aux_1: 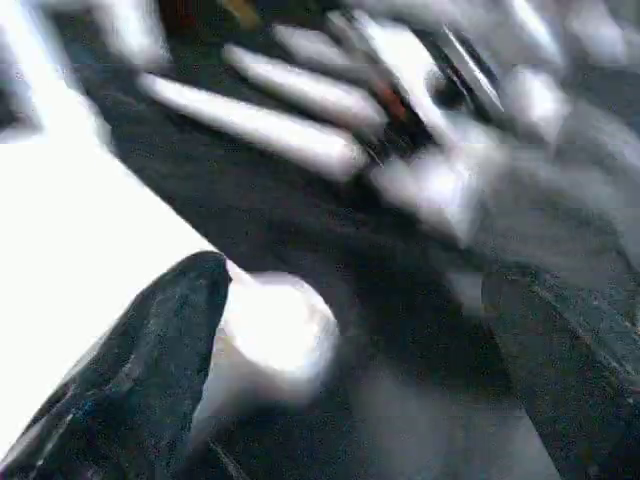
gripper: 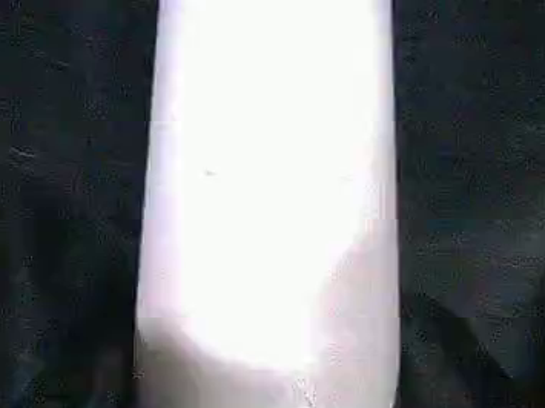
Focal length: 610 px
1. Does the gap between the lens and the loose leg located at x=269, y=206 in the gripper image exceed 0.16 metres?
No.
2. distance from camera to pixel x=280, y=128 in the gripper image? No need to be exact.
0.09 metres.
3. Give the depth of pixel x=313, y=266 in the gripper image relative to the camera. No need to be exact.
0.08 metres.
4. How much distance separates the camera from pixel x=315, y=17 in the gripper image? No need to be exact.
0.09 metres.
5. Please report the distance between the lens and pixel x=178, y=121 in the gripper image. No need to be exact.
0.09 metres.
